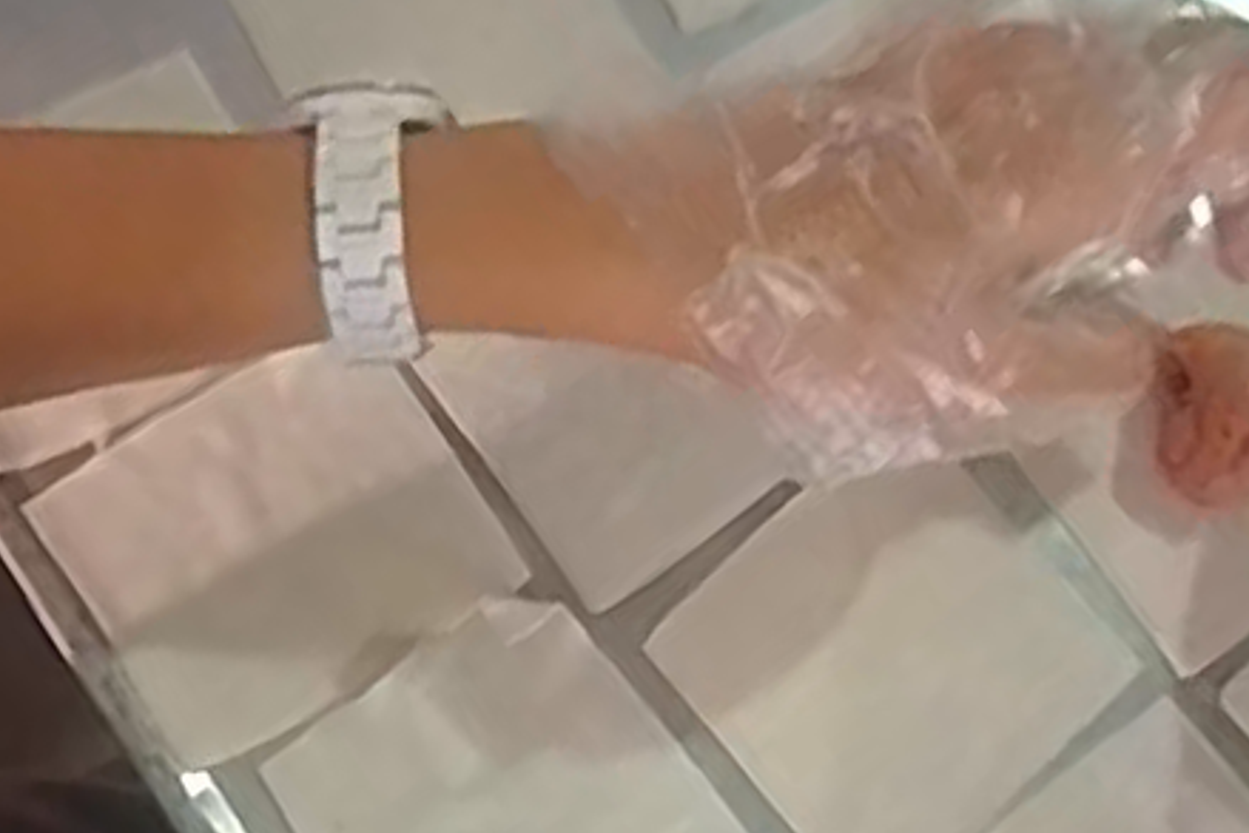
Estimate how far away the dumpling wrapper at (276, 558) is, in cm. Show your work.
Endpoints: (111, 642), (442, 438)
True size ≈ 8.5 cm
Size in the image = √((442 - 111)² + (642 - 438)²) = 389 px
Focal length ≈ 1700 px
Distance = focal length · true size / size in the image = 1700 · 8.5 / 389 = 37.1 cm
